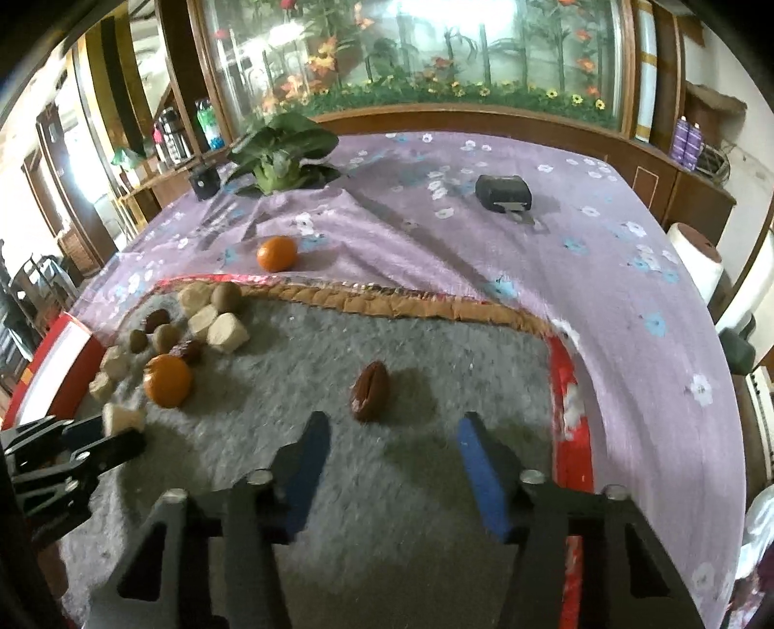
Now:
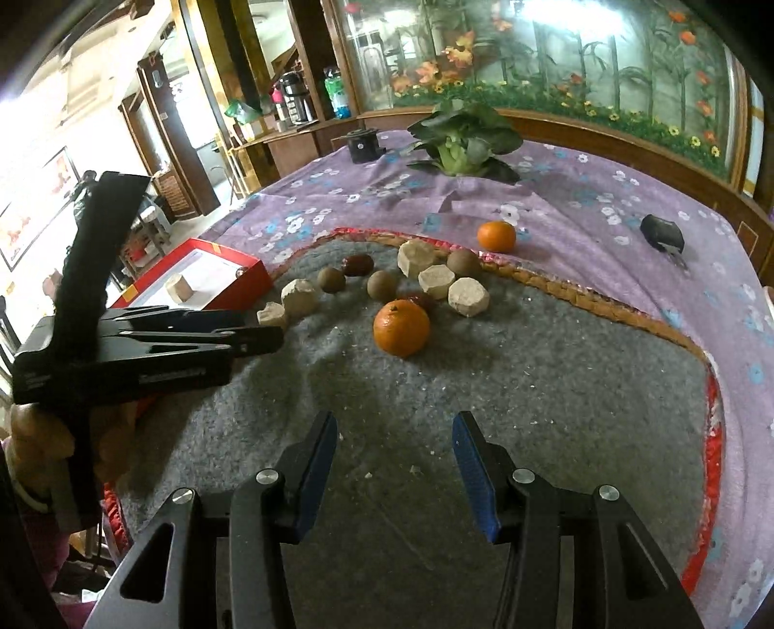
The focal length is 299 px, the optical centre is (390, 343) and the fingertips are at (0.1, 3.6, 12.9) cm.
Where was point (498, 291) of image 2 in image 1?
[262, 317]
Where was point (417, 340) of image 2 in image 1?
[173, 392]
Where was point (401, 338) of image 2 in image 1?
[158, 393]
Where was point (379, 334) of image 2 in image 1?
[147, 391]
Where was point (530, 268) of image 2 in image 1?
[300, 280]
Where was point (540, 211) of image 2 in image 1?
[333, 210]
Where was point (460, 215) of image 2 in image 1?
[259, 238]
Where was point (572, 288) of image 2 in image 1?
[345, 291]
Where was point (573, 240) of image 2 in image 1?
[365, 232]
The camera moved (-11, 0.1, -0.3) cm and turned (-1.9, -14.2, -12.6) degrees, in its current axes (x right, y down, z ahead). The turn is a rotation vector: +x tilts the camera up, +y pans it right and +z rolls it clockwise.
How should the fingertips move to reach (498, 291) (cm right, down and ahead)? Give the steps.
In image 1: (262, 317)
Lens distortion: too large to triangulate
Depth by eye ≈ 20.7 cm
Right of the camera ≈ 7.9 cm
Down from the camera ≈ -3.8 cm
Offset = (right, down, depth) − fingertips = (7.9, -3.8, 20.7) − (0.1, 3.6, 12.9) = (7.8, -7.4, 7.8) cm
Would closing now pinch that exact spot? no
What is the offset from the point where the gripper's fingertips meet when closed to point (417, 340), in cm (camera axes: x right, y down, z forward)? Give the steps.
In image 1: (173, 392)
Lens distortion: too large to triangulate
Depth by eye ≈ 17.5 cm
Right of the camera = (x − centre x) × depth ÷ focal length = (417 − 390) × 17.5 ÷ 299 = 1.6 cm
Down from the camera = (y − centre y) × depth ÷ focal length = (340 − 343) × 17.5 ÷ 299 = -0.2 cm
Offset = (right, down, depth) − fingertips = (1.6, -0.2, 17.5) − (0.1, 3.6, 12.9) = (1.5, -3.8, 4.6) cm
Would closing now pinch that exact spot? no
